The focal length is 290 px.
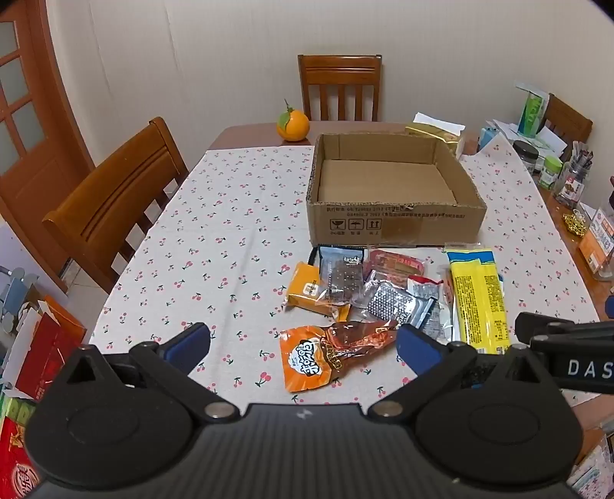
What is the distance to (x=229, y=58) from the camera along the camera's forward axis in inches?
44.39

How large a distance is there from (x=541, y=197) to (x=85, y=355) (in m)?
0.76

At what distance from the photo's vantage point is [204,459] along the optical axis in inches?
1.64

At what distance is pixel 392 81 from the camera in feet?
3.77

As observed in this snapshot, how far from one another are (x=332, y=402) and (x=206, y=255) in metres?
0.28

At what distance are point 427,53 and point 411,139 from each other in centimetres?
95.6

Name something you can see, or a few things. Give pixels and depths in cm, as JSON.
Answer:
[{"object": "dark packet", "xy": [341, 273], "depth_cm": 32.5}, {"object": "small orange packet", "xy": [305, 288], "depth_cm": 32.8}, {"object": "tablecloth", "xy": [215, 238], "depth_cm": 44.1}, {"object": "empty cardboard box", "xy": [395, 219], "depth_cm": 36.0}, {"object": "orange pouch", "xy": [307, 361], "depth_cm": 28.9}, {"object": "red packet", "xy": [395, 263], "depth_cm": 35.3}]

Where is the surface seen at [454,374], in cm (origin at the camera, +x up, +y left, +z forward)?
(-3.4, -4.4, 7.0)

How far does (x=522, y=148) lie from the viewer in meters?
0.48

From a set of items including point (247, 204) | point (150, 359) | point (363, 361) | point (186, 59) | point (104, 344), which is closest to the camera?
point (150, 359)

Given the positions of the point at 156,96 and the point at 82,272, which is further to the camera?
the point at 82,272

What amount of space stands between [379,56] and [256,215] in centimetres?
110.0

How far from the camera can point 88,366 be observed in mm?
71

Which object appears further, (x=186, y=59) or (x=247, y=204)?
(x=186, y=59)

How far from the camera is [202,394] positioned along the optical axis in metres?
0.06

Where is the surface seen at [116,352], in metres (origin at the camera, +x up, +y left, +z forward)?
(-0.125, 0.248, 0.305)

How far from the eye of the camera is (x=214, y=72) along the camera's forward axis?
1185mm

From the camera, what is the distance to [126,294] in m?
0.37
